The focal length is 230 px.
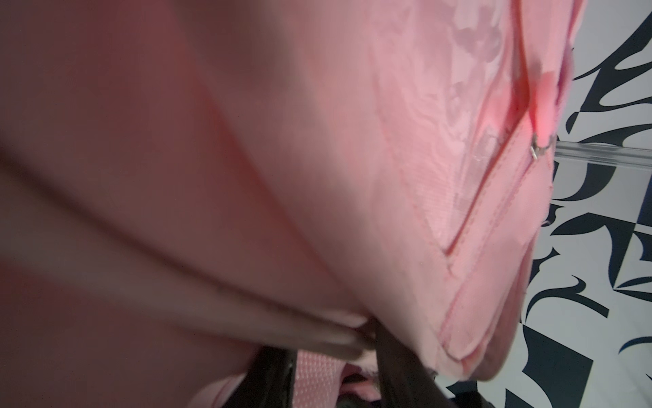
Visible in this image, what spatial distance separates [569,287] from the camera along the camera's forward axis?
1.943ft

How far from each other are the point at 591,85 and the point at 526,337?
587 millimetres

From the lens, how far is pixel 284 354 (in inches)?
2.86

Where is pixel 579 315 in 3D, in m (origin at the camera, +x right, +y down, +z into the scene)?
(0.617, 0.278, 0.571)

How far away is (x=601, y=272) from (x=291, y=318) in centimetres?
85.4

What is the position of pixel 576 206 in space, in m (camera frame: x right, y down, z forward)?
(0.667, 0.028, 0.624)

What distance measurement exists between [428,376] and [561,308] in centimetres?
80.7

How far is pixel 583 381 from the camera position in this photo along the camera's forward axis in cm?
54.0

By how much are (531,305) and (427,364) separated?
768 mm

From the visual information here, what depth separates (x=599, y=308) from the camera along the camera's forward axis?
555mm

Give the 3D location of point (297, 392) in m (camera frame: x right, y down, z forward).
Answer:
(-0.014, 0.070, 0.088)

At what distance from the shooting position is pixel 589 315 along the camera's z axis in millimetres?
562

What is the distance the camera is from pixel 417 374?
63mm

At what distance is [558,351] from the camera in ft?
1.885

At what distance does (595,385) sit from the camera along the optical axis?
52.9 centimetres

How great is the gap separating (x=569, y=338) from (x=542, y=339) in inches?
2.12

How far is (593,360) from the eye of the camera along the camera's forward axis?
539 mm
